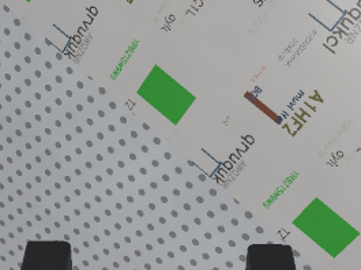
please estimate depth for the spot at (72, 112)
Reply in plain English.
The depth is 384mm.
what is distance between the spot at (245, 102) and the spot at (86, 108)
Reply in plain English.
That's roughly 91mm.
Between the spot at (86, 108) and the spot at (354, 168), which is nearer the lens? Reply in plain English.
Should be the spot at (354, 168).
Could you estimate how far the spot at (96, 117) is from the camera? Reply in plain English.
About 379mm.
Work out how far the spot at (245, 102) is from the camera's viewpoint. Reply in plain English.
Roughly 338mm.
